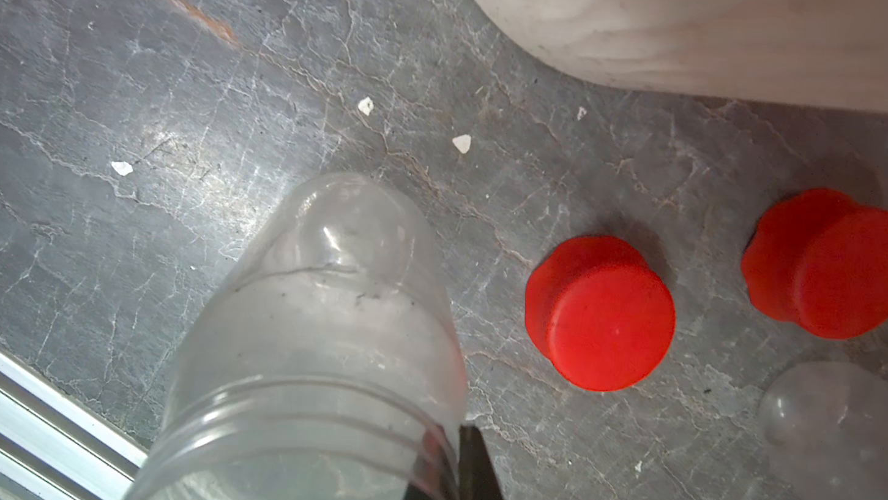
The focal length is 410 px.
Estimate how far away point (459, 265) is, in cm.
21.6
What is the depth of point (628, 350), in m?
0.201
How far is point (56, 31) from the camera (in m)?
0.177
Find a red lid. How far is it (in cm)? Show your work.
Pixel: (598, 299)
Edges: (548, 258), (652, 369)
Span in pixels = √((652 − 548)² + (369 − 258)²) = 152 px
Real span ≈ 7.2 cm
Depth = focal length × real span ÷ span in pixels = 410 × 7.2 ÷ 152 = 19.4 cm
